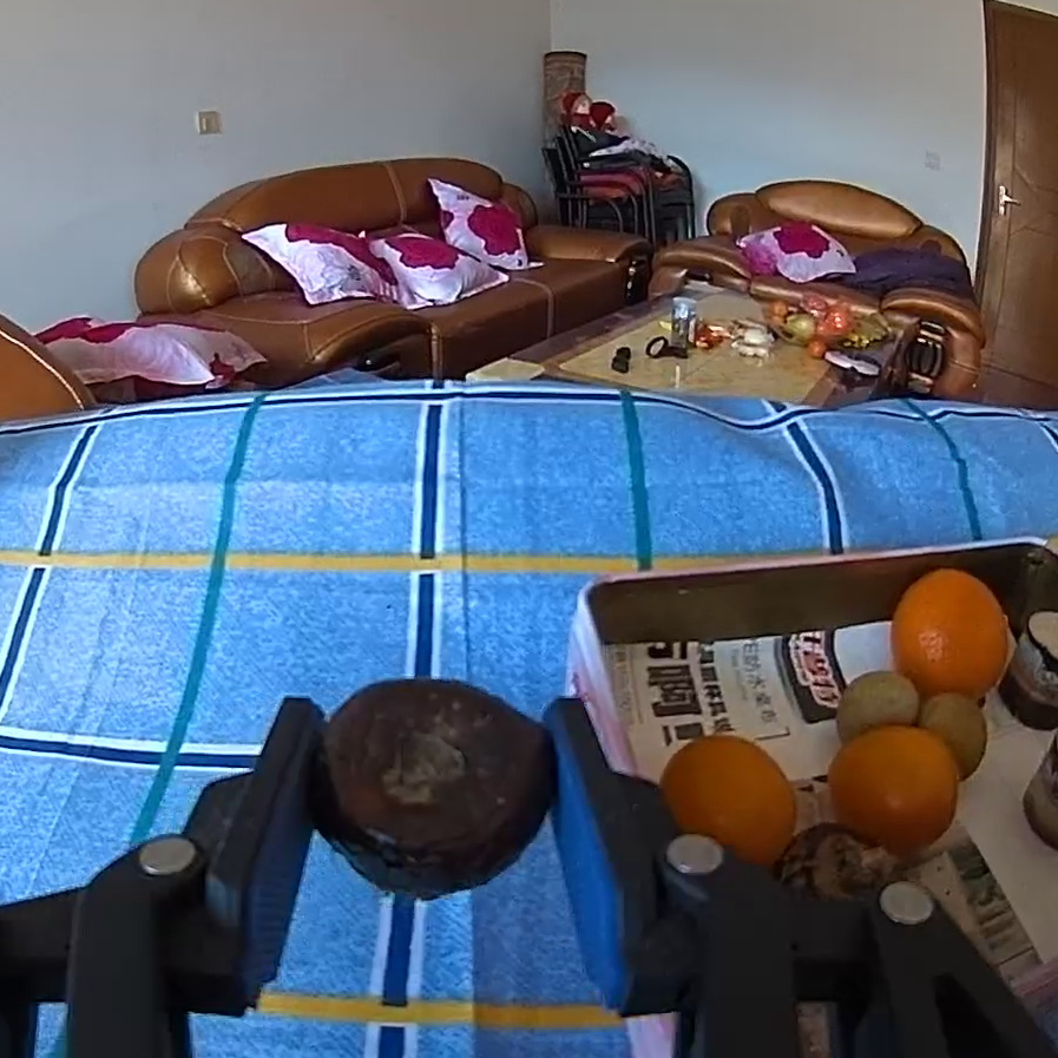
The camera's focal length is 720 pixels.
Query: Tell me the width of the small dark brown wrinkled fruit in the real world.
Result: 3.4 cm, roughly.
Query: Please identify which of the pink tin tray and the small dark brown wrinkled fruit is nearest the camera.
Result: I'd say the small dark brown wrinkled fruit.
